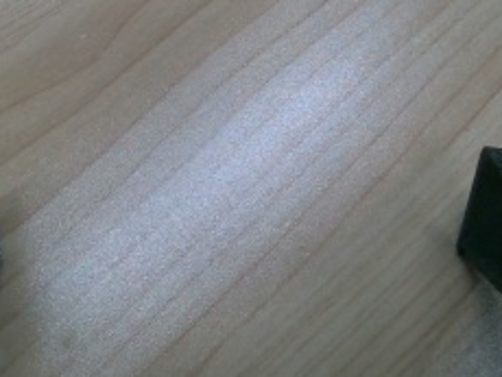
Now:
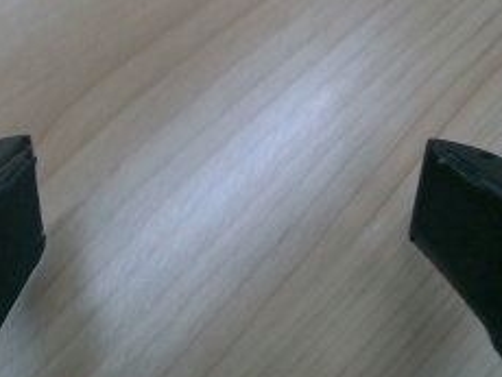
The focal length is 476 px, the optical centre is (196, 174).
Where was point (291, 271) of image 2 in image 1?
[382, 174]
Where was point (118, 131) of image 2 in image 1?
[198, 29]
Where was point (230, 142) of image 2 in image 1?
[315, 45]
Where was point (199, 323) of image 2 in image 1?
[287, 221]
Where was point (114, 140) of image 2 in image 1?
[194, 37]
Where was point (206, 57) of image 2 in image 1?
out of view
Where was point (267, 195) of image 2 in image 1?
[355, 98]
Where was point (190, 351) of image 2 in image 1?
[279, 248]
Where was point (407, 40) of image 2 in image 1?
out of view
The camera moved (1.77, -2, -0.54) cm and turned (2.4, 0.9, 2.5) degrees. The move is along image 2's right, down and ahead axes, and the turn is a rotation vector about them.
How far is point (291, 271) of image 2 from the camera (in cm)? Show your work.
In image 1: (382, 174)
Lens distortion: small
With the camera's turn undone = (382, 174) rotated by (-2.4, -0.9, -2.5) degrees = (374, 186)
Parallax in y = 186 - 271 = -85 px
Pixels from centre = 186 - 174 = 12 px
Depth = (focal length · move down - pixels from centre · move ahead) / parallax = (476 · (-2) - 12 · (-0.54)) / (-85) = (-952 - (-6.48)) / (-85) = -945.52 / (-85) = 11.1 cm
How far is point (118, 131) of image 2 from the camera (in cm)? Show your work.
In image 1: (198, 29)
Lens distortion: small
With the camera's turn undone = (198, 29) rotated by (-2.4, -0.9, -2.5) degrees = (185, 51)
Parallax in y = 51 - 131 = -80 px
Pixels from centre = 51 - 174 = -123 px
Depth = (focal length · move down - pixels from centre · move ahead) / parallax = (476 · (-2) - (-123) · (-0.54)) / (-80) = (-952 - 66.42) / (-80) = -1018.42 / (-80) = 12.7 cm
